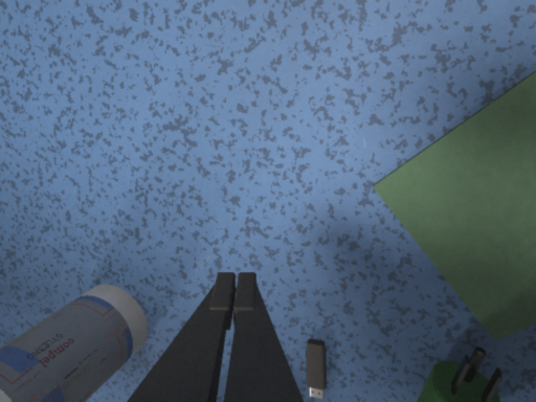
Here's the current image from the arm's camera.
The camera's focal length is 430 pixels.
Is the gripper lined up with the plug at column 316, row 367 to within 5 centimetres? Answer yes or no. no
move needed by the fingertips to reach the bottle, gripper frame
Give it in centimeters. left: 9.2 centimetres, then down: 8.4 centimetres, then forward: 7.1 centimetres
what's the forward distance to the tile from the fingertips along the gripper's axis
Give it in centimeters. 5.7 centimetres
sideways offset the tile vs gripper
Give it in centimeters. right: 9.6 centimetres
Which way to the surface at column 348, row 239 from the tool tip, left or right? right
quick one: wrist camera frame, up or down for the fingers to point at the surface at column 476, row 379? down
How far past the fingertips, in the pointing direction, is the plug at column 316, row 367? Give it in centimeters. 7.3 centimetres
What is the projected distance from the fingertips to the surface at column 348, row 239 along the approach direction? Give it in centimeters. 7.8 centimetres
